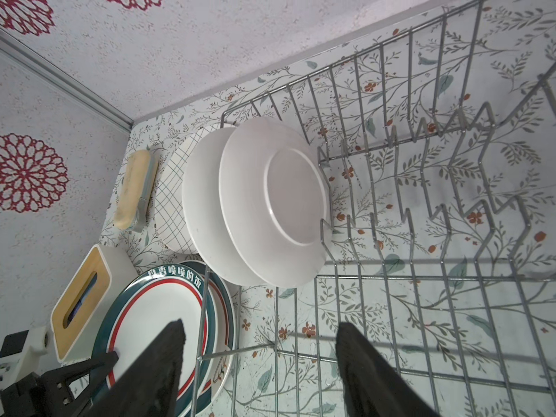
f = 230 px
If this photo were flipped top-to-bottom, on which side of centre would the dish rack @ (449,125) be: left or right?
right
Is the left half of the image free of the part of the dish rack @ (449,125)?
yes
